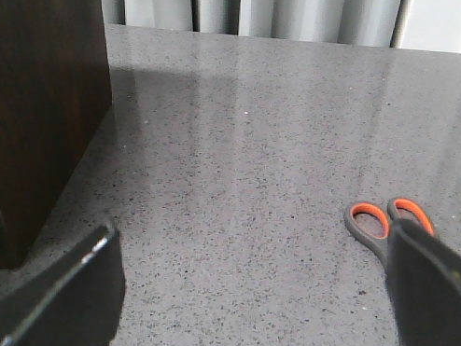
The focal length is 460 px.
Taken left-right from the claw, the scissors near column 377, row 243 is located 102 mm to the right.
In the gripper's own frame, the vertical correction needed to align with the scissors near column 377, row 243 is 151 mm down.
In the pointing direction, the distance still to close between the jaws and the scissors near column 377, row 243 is 222 mm.
